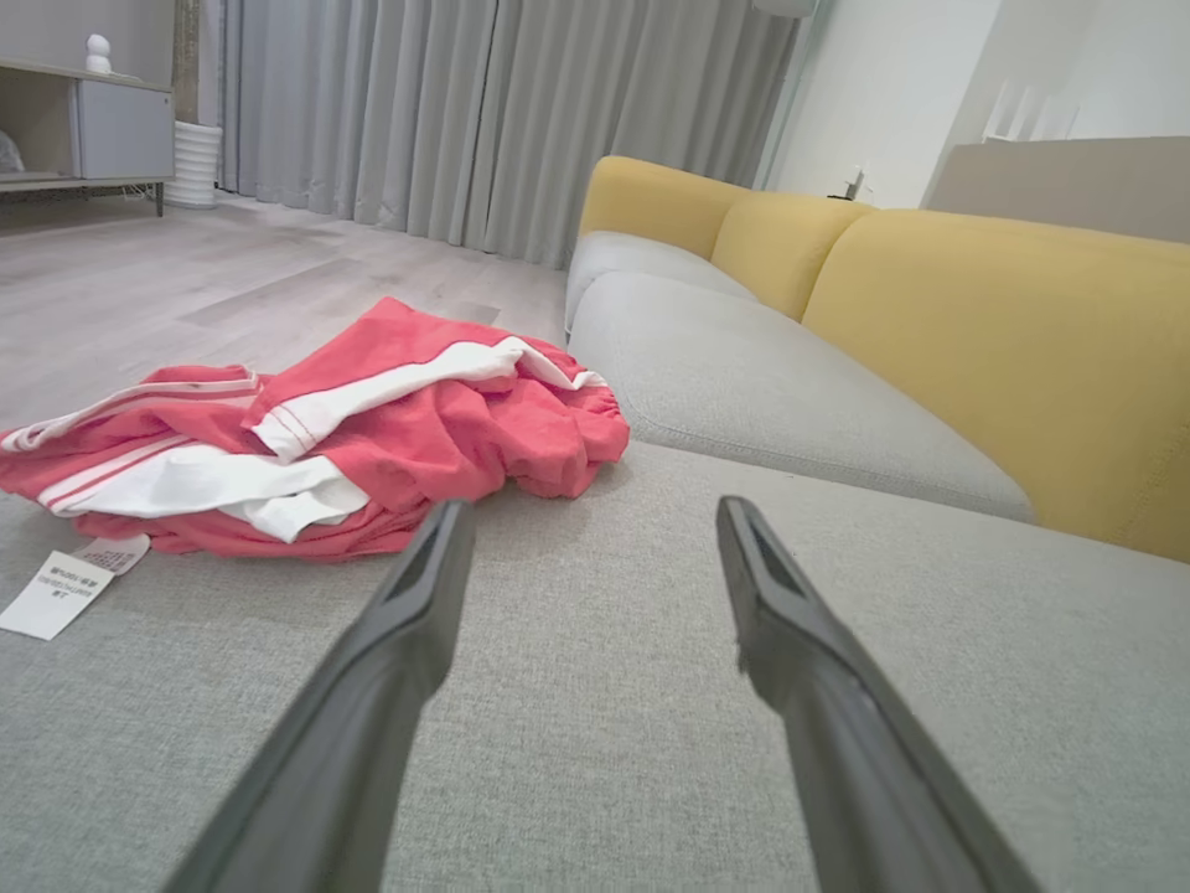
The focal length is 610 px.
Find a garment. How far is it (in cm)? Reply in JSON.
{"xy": [228, 460], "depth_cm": 23.9}
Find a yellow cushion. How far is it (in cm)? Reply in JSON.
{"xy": [1154, 370], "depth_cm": 68.3}
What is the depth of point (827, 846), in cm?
6.4
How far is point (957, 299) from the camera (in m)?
1.063
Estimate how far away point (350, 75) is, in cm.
323.9
